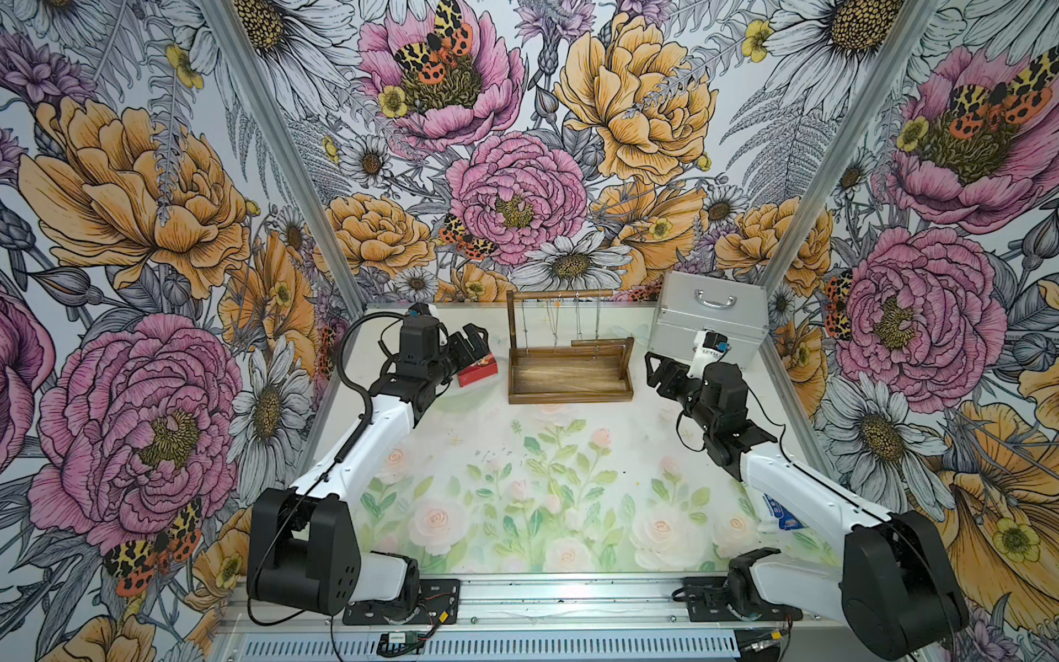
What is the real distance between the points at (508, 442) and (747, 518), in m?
0.524
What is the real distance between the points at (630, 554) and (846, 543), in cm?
44.7
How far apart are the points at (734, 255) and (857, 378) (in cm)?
43.4
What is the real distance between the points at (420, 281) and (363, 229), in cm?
20.4
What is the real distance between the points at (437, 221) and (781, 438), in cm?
88.4
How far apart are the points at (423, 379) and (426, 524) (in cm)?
36.4
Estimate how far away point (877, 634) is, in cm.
42.4
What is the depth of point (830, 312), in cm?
97.2
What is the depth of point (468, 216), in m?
1.053
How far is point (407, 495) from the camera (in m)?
0.886
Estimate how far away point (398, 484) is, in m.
0.900
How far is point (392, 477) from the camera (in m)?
0.910
